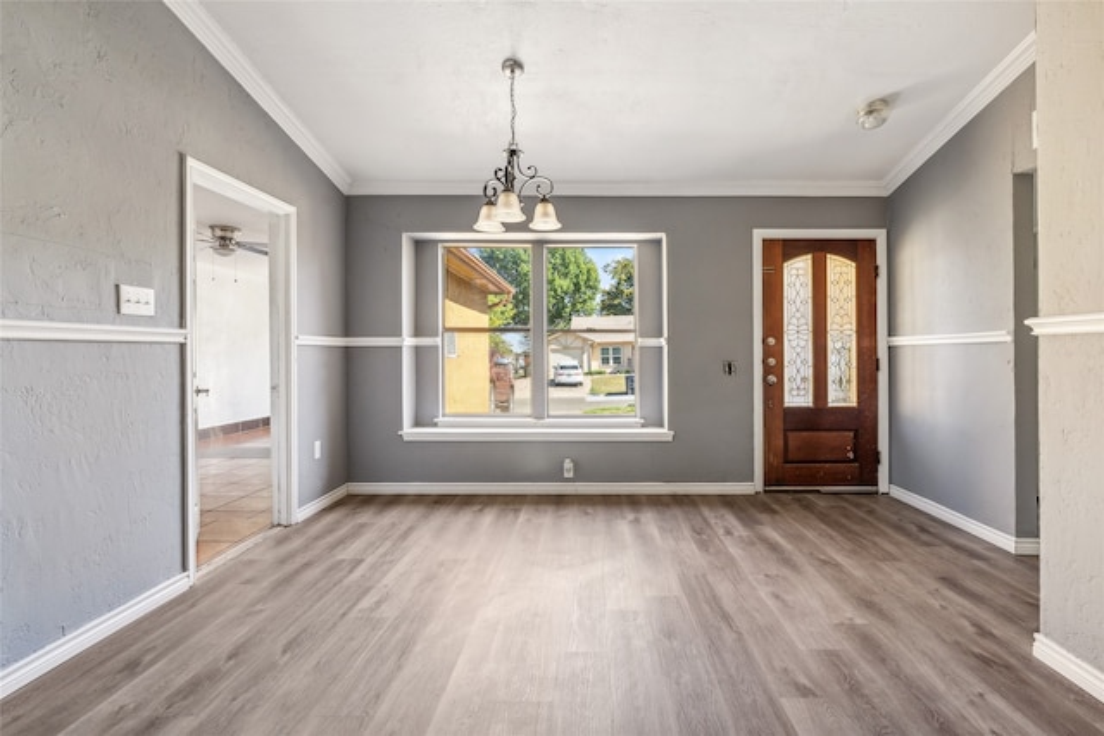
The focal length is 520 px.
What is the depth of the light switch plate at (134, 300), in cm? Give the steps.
Endpoints: (117, 300), (155, 300)
True span ≈ 16.1 cm
Apparent span = 155 - 117 = 38 px
Distance from the camera = focal length × true span / apparent span = 520 × 16.1 / 38 = 220.3 cm
